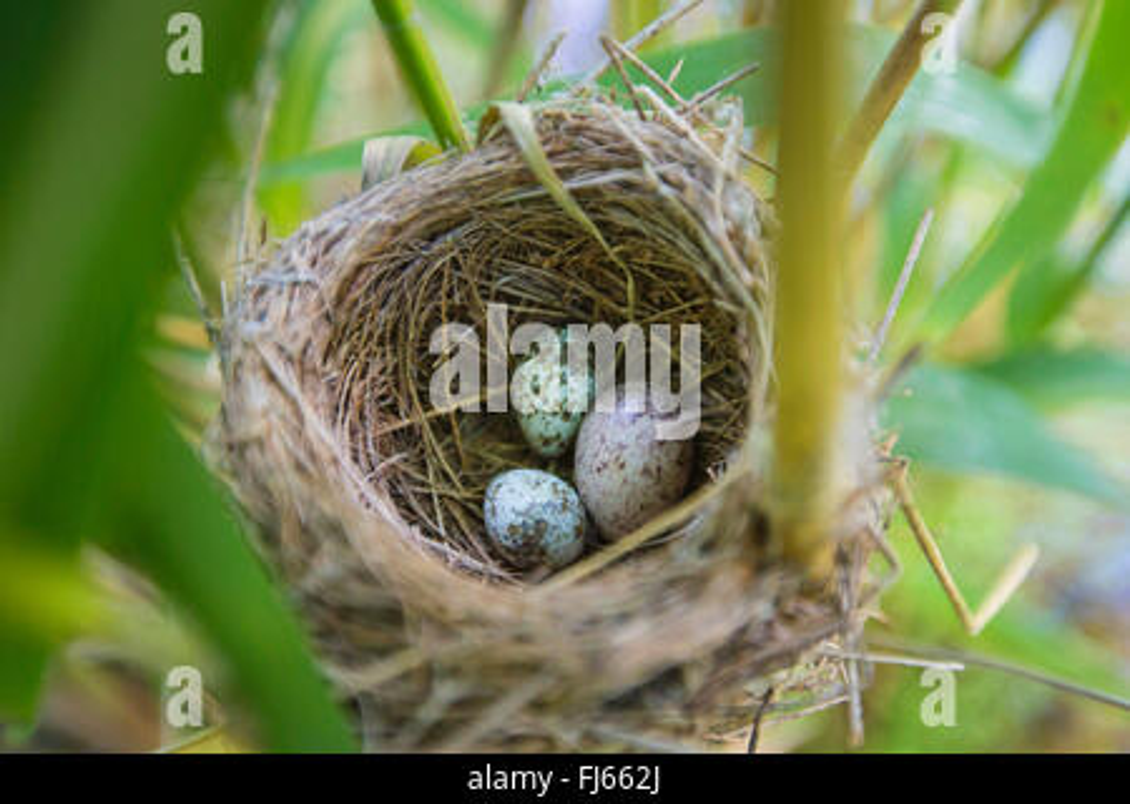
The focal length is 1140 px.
Question: Which is farther out, the speckled egg at <629, 466> or the thin twig at <947, 576>?
Answer: the speckled egg

Question: How wide is the pale green egg at <551, 403>, so I know how far to open the claw?
Answer: 0.013 meters

Question: How far does the pale green egg at <551, 403> lie from the point of view of this shot?
Answer: 0.191 meters

Question: is the speckled egg at <629, 466> thinner than 0.04 meters across
Answer yes or no.
Answer: yes

